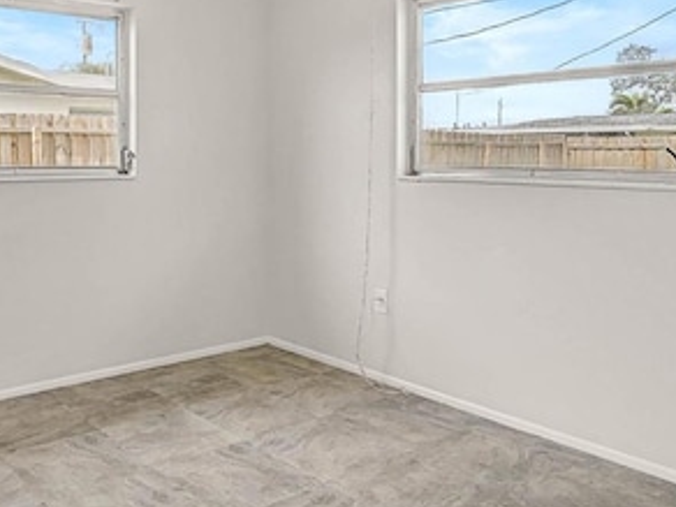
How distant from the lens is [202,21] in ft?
13.4

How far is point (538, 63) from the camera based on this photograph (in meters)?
3.44

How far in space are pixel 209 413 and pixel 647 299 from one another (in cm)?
190

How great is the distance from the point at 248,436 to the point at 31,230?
1.46 m

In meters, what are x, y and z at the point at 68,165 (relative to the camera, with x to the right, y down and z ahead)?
(-1.44, -0.46, 3.64)

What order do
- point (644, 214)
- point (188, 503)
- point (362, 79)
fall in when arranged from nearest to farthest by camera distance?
point (188, 503), point (644, 214), point (362, 79)

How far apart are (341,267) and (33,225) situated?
68.4 inches

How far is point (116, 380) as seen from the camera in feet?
12.5

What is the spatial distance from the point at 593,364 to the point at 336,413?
112 centimetres

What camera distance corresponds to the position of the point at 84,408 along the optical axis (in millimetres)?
3392

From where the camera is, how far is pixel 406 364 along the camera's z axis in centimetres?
398

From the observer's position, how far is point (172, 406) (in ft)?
11.6

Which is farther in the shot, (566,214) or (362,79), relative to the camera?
(362,79)

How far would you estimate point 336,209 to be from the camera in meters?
4.20

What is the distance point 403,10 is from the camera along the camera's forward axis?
12.4 ft

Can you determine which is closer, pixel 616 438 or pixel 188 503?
pixel 188 503

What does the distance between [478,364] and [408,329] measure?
1.31 ft

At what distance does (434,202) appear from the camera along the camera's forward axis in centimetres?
376

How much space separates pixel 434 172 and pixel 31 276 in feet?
7.00

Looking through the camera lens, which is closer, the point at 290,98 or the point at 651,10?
the point at 651,10

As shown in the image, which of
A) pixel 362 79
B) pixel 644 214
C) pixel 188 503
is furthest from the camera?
pixel 362 79

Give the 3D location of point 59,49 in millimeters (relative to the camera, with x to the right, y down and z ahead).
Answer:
(-1476, -1080, 3536)

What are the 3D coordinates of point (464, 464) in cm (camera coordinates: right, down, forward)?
(46, 81, 314)
